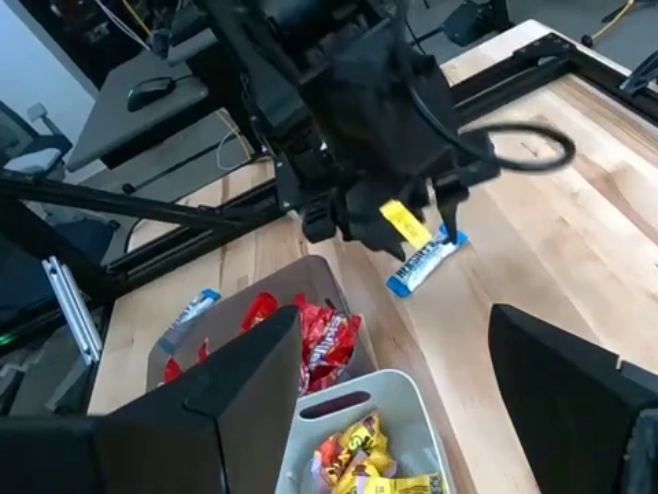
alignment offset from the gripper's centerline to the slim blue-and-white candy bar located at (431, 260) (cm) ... 6.2 right, 11.7 down
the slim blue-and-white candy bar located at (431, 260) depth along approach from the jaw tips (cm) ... 32.6
